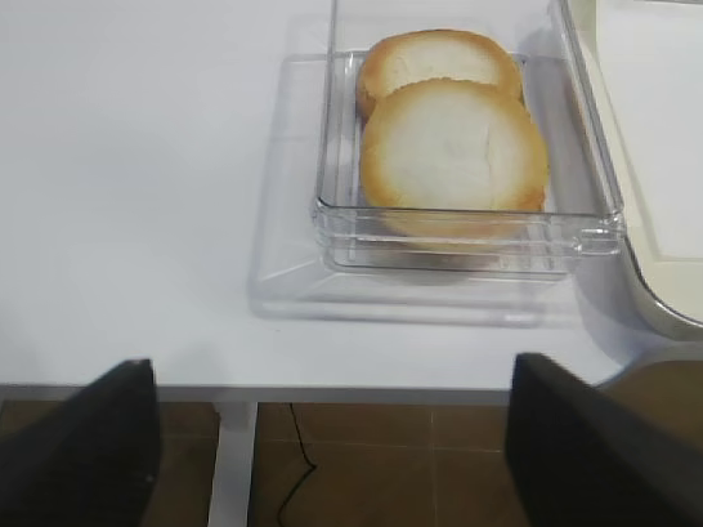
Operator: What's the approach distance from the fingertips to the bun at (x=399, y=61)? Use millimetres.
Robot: 300mm
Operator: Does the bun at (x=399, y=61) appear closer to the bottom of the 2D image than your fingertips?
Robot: No
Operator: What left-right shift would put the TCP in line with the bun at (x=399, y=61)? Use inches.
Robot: Right by 1.8in
